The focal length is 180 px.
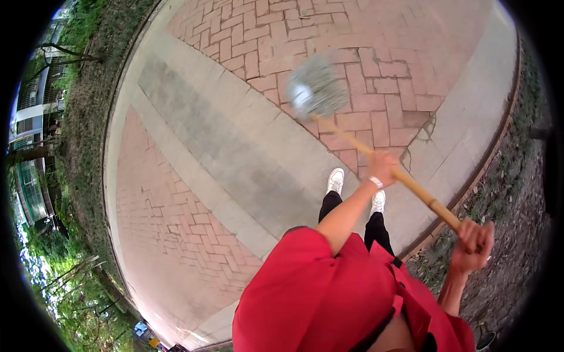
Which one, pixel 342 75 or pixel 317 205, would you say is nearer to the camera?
pixel 342 75

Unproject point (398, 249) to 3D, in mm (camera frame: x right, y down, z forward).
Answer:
(913, 598, 1103)

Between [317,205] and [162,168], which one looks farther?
[162,168]

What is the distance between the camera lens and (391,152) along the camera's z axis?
1012 mm

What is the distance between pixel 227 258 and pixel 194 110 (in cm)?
139.4

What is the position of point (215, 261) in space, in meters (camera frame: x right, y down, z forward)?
(-0.675, 0.905, 1.607)

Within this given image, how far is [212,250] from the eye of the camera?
5.195 feet

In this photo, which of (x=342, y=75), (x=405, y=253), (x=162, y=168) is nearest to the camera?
(x=342, y=75)

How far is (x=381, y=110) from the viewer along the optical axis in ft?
3.19

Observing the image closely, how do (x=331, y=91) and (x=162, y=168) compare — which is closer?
(x=331, y=91)

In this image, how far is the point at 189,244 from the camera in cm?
166.0

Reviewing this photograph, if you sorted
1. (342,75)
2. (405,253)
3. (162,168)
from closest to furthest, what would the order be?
(342,75)
(405,253)
(162,168)

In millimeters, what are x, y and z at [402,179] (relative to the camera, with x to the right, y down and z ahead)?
(282, 16, 353)

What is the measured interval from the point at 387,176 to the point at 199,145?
1.41 metres

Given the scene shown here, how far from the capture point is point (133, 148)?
1.69 m

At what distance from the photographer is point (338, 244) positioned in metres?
0.37

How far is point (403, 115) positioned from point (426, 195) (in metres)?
0.92

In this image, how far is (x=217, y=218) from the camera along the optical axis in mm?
1483

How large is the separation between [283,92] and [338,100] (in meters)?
0.36

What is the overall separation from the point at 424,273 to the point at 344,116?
148.9 centimetres

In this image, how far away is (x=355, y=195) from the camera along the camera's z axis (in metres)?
0.42

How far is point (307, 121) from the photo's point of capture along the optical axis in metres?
1.10

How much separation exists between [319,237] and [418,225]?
1.29m
